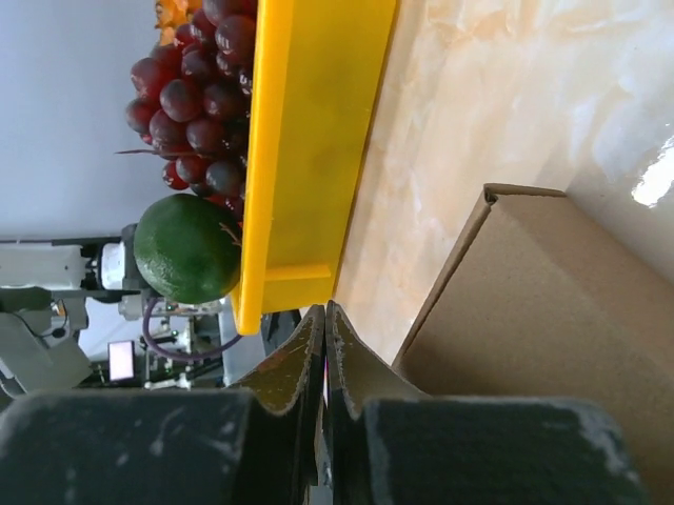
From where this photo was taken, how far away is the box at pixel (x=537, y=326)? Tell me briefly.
Depth: 8.3 centimeters.

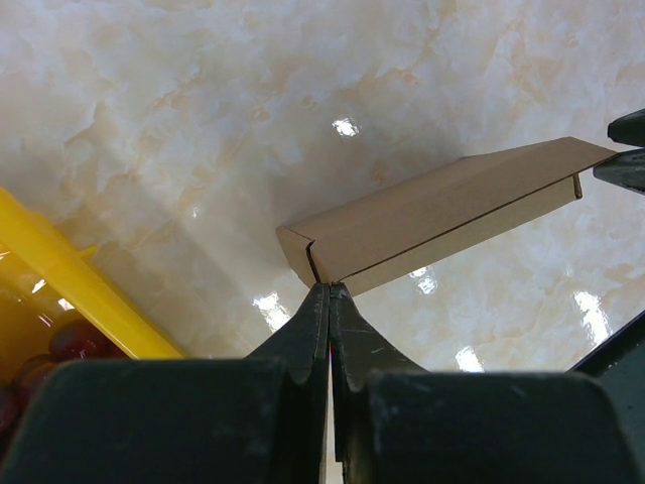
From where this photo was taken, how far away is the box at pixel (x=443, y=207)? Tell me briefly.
Depth: 15.7 centimeters.

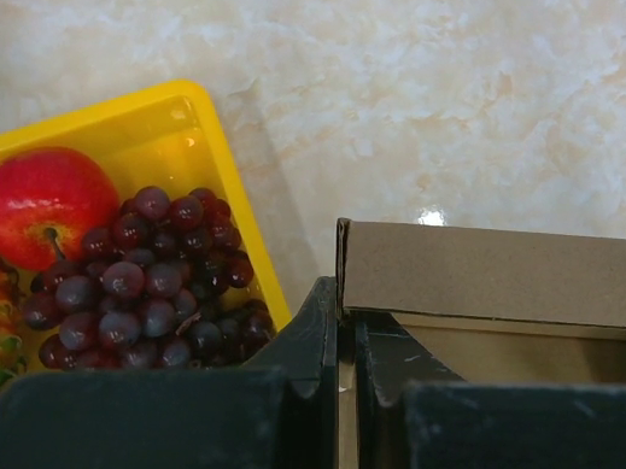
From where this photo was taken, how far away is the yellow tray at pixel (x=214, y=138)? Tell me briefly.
Depth: 30.7 centimeters.

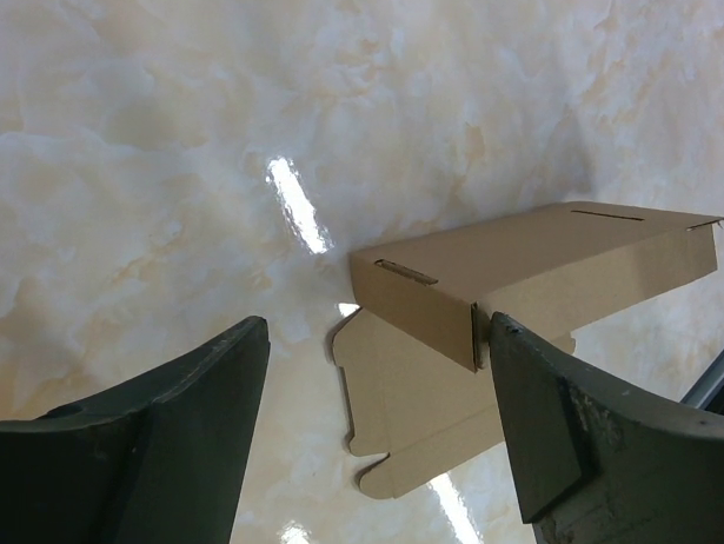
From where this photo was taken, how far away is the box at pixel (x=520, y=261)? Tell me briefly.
Depth: 17.7 centimeters.

